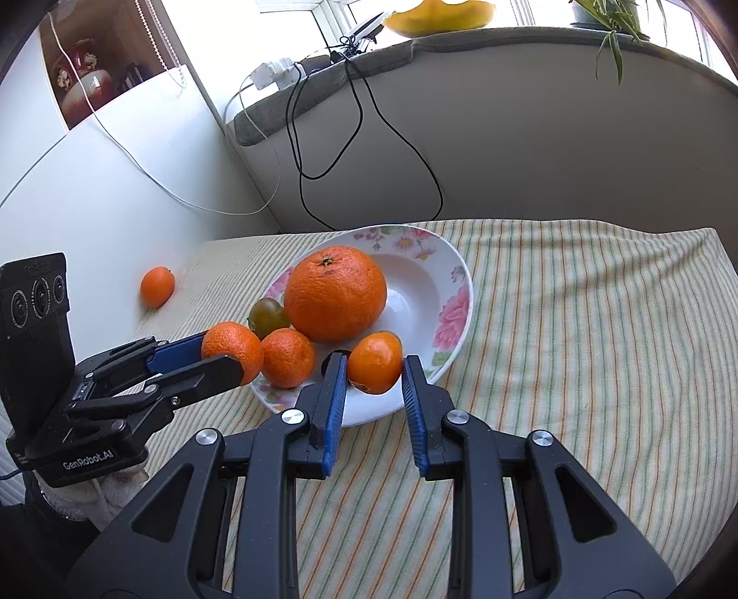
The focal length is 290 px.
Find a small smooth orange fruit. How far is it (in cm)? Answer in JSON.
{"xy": [375, 362], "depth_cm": 11.4}
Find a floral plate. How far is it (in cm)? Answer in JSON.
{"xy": [455, 295], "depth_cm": 17.8}
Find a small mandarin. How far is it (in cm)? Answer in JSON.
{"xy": [288, 357], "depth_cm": 16.4}
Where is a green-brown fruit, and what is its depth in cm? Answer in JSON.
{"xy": [267, 316], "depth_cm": 20.1}
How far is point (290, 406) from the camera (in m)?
0.161
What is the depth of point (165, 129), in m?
0.393
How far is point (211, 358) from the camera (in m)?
0.120
